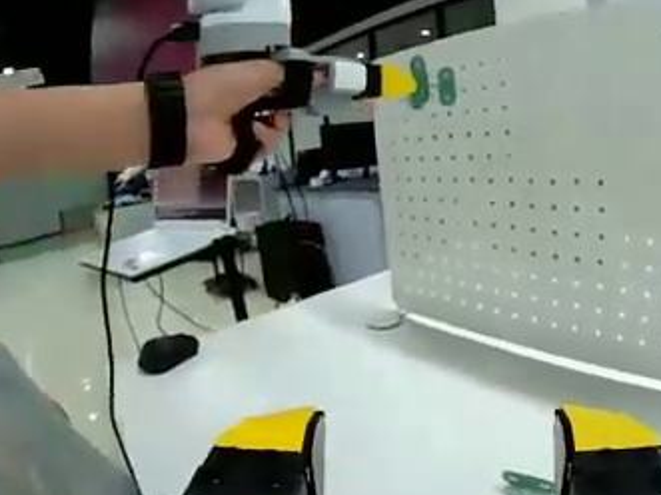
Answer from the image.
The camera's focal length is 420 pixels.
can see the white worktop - yep
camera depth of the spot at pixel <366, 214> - 251.2 cm
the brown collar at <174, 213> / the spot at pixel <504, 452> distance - not in view
